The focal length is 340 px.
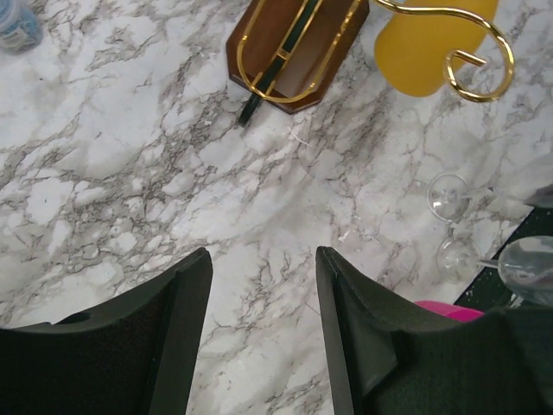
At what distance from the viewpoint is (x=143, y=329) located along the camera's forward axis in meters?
0.074

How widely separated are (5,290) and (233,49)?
381mm

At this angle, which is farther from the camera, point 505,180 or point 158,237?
point 505,180

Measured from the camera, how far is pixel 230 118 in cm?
42.2

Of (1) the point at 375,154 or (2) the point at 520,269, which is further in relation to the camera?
(1) the point at 375,154

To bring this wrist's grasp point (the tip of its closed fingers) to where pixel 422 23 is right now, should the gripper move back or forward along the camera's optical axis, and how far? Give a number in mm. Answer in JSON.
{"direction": "forward", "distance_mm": 136}

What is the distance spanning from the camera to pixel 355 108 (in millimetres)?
451

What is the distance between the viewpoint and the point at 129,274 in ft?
1.284

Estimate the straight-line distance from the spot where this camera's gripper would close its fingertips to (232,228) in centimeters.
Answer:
27.0

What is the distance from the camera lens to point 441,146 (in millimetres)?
470

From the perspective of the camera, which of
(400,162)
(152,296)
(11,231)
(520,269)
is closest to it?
(152,296)

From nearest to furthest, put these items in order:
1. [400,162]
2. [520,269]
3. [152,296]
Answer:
[152,296] < [520,269] < [400,162]

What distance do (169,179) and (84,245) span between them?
0.401 ft

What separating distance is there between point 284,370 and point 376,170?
0.281m

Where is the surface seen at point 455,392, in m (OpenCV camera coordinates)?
(0.022, 0.022, 0.042)

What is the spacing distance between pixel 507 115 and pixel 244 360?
0.502 m

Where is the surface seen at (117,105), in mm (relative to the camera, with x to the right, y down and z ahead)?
(-193, -127, 400)

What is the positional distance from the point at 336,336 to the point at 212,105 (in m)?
0.373

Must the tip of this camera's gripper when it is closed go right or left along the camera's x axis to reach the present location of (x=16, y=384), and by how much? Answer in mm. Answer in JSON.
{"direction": "left", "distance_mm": 26}

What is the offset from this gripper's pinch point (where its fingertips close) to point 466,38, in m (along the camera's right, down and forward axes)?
(0.161, -0.162, 0.128)

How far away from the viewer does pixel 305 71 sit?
16.91 inches

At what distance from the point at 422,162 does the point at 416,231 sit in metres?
0.094

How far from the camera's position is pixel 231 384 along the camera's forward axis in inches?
15.90

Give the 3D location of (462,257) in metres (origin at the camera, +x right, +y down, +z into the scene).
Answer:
(0.252, 0.062, 0.463)

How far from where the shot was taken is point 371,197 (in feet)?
1.468

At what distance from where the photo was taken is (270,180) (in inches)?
16.77
